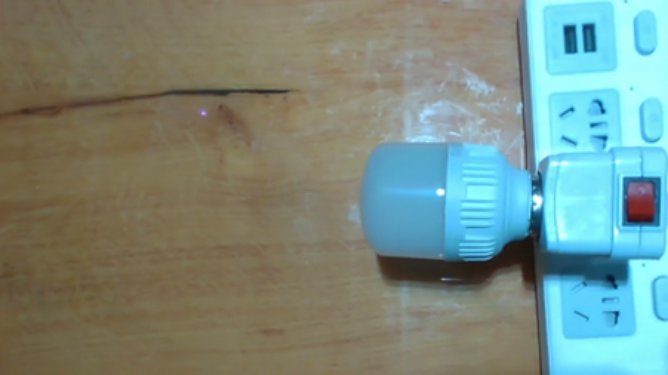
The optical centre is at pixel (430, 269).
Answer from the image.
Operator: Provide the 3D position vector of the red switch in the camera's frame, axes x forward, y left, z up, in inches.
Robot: (9.8, -3.1, 1.1)
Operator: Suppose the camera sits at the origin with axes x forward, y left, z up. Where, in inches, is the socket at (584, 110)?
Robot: (12.5, -2.9, 3.0)
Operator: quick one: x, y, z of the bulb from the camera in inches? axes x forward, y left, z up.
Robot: (10.2, -0.2, 1.2)
